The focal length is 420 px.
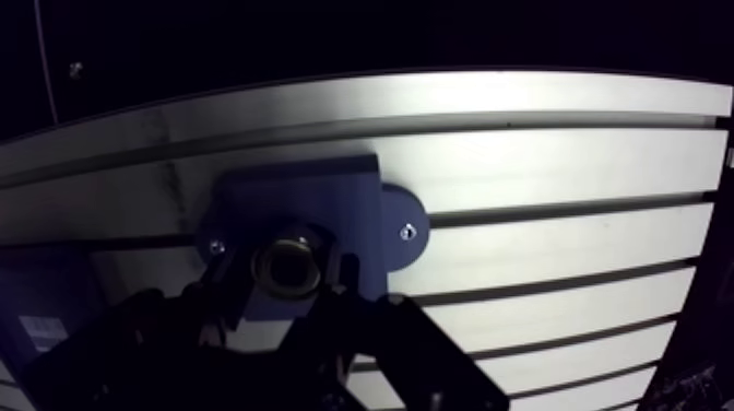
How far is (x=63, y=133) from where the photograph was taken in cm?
18.5

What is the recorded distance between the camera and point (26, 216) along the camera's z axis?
0.679 feet

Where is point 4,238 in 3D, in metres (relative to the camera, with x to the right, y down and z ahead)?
(-0.251, 0.015, 0.214)

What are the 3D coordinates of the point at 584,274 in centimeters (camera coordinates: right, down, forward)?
(13.9, 3.6, 23.3)

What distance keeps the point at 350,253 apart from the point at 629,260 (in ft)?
0.58

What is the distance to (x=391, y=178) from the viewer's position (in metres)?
0.20

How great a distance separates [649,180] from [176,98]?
0.26 meters

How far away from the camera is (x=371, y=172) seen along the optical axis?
0.17m

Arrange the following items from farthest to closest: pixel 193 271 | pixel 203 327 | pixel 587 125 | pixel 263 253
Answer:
pixel 193 271, pixel 587 125, pixel 263 253, pixel 203 327

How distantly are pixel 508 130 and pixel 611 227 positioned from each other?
0.09 metres

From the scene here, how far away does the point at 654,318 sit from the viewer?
25.2cm

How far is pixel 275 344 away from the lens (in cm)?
24.5

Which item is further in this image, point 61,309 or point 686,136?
point 61,309

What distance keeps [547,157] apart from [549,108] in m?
0.03

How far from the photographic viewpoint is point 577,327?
245 millimetres

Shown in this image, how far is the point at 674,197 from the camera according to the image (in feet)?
0.69

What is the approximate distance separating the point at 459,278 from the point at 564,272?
66 millimetres

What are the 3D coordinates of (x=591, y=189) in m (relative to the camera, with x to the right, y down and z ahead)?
(0.124, -0.015, 0.202)

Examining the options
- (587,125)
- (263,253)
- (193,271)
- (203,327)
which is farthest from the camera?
(193,271)

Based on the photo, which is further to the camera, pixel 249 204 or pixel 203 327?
pixel 249 204

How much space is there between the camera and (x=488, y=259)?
22.0 cm

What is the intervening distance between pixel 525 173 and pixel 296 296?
126mm

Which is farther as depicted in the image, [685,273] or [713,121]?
[685,273]
